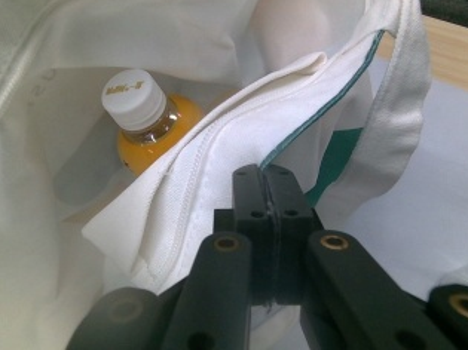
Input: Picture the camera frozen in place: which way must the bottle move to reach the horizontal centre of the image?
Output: right
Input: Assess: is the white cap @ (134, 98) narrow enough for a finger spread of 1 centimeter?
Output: no
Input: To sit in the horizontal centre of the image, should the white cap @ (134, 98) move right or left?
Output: right
